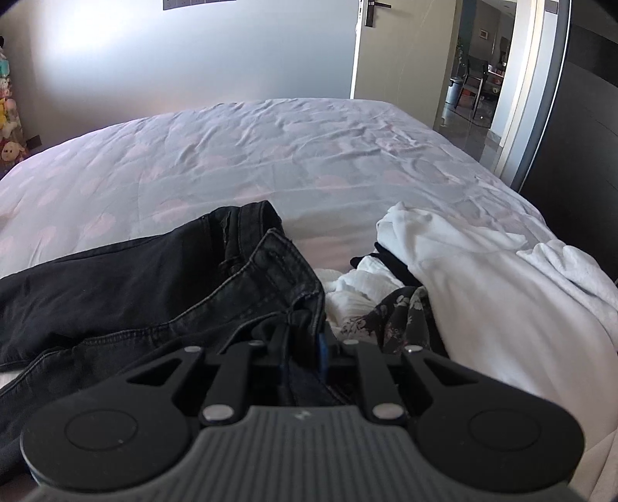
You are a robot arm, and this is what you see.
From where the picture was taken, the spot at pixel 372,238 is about 453 mm away.
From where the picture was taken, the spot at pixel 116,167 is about 617 mm away.
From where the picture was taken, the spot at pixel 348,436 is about 50 mm away.
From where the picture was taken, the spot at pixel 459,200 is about 560 mm away.
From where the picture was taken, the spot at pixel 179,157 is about 644 mm away.
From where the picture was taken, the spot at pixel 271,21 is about 1311 mm away.
